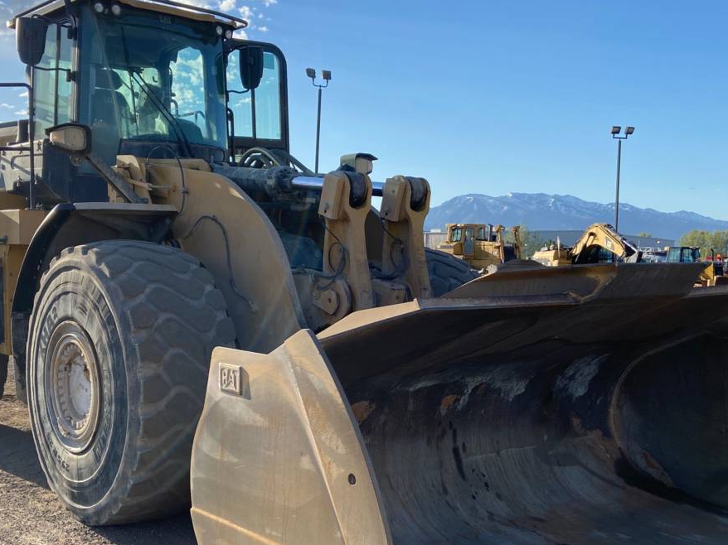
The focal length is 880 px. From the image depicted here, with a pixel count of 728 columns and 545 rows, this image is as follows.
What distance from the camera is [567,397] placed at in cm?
498

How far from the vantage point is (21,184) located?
21.4ft

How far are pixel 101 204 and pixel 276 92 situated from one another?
2.33 metres

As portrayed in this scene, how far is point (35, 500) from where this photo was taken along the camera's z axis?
5.16 meters

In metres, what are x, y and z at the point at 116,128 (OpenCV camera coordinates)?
(-1.66, -0.96, 5.82)

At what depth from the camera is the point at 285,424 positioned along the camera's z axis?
313 centimetres

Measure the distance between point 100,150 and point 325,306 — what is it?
2174mm

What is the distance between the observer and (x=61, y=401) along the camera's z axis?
4905 mm

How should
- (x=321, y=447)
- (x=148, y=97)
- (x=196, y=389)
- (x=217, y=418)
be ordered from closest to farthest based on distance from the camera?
(x=321, y=447) < (x=217, y=418) < (x=196, y=389) < (x=148, y=97)

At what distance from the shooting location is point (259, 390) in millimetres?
3283

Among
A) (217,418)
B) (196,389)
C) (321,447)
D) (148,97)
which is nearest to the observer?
(321,447)

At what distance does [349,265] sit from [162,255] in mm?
999

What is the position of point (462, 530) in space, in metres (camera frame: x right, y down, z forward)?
(0.46, 1.22, 4.12)

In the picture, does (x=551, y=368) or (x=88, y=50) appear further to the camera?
(x=88, y=50)

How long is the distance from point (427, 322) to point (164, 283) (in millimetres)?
1726

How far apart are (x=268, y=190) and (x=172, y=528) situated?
2.08 m

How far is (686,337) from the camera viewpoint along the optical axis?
4.74 metres

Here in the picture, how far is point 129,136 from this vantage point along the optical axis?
5.85 m

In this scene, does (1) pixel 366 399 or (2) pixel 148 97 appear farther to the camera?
(2) pixel 148 97

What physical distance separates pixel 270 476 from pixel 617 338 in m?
2.16

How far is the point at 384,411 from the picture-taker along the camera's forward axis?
407 centimetres

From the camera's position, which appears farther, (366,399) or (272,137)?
(272,137)

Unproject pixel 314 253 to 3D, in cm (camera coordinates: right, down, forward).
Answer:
(-30, -12, 527)
